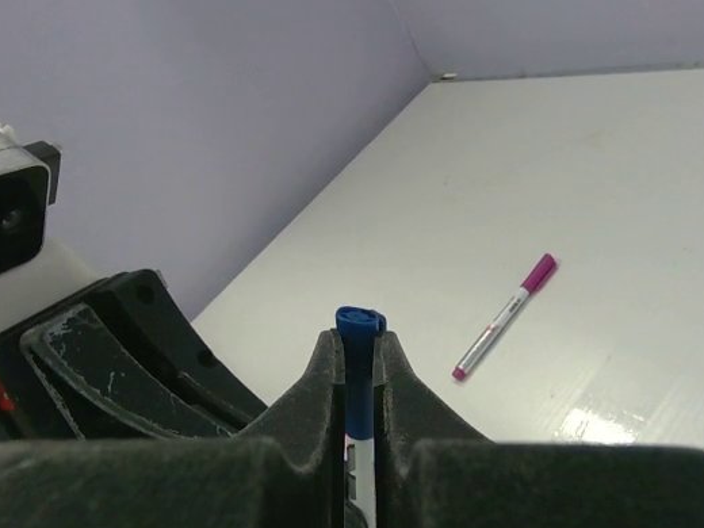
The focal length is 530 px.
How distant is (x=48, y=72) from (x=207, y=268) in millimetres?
317

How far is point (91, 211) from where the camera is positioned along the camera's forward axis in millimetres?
698

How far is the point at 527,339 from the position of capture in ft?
1.418

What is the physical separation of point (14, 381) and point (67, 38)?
616mm

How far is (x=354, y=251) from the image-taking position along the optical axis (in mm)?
665

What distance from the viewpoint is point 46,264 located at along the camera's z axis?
0.180 m

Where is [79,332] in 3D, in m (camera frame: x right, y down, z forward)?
(-0.086, 0.022, 0.167)

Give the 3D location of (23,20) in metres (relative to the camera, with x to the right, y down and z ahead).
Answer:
(-0.371, -0.274, 0.615)

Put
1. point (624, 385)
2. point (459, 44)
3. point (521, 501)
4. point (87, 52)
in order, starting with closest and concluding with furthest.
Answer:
point (521, 501)
point (624, 385)
point (87, 52)
point (459, 44)

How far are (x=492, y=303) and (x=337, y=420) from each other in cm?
41.4

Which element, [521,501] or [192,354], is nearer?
[521,501]

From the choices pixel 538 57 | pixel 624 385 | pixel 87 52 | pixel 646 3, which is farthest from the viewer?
pixel 538 57

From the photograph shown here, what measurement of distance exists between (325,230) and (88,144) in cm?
31.9

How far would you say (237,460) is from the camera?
3.4cm

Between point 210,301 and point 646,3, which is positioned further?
point 210,301

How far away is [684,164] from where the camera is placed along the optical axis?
47.5 centimetres

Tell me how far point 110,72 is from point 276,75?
22.8cm

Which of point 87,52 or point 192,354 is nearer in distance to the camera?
point 192,354

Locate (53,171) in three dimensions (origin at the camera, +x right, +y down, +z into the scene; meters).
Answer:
(-0.099, -0.031, 0.179)

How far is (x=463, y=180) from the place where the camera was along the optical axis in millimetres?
645

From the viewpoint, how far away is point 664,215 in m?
0.446

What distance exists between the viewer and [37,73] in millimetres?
633

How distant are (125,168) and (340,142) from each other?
33.3cm
